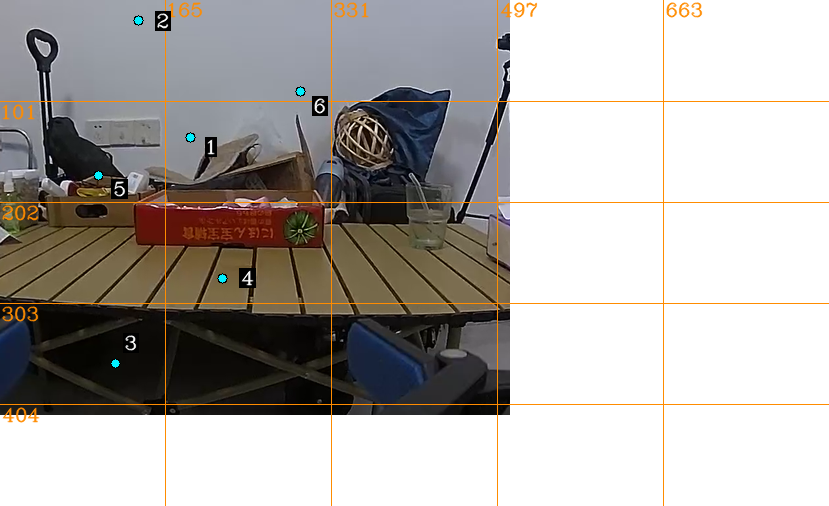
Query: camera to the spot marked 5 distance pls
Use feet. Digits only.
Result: 4.2
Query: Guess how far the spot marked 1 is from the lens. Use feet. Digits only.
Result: 5.2
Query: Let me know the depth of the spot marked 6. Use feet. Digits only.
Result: 5.1
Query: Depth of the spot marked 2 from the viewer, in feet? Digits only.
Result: 5.0
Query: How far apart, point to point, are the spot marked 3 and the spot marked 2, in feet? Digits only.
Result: 4.0
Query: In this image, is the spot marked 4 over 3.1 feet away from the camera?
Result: No.
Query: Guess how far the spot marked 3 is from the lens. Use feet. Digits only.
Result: 2.2
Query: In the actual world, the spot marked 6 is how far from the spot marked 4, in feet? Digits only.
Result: 3.4
